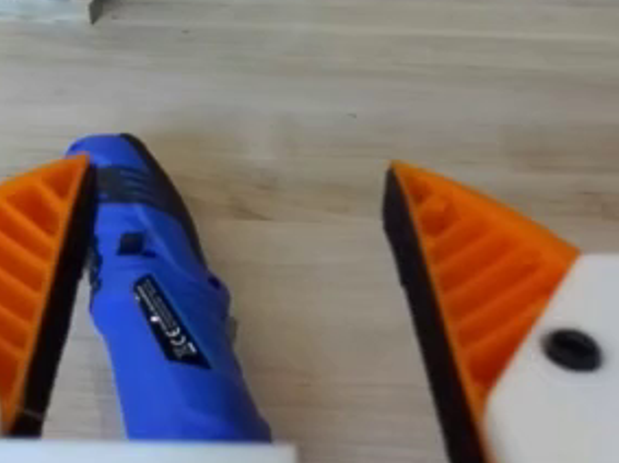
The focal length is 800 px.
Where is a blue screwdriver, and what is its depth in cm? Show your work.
Pixel: (162, 302)
Edge pixels: (90, 314), (216, 277)
Size in the image = √((216 - 90)² + (314 - 277)²) = 131 px
Real size ≈ 5.3 cm
Distance from the camera = focal length · real size / size in the image = 800 · 5.3 / 131 = 32.4 cm
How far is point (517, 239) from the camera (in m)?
0.152
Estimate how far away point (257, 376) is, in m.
0.333
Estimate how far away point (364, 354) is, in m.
0.341
